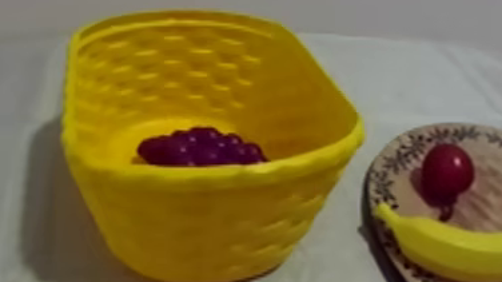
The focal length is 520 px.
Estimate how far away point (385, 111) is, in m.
0.54
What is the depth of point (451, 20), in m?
0.68
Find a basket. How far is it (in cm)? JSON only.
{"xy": [204, 223], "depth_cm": 30.2}
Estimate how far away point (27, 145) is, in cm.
47.6
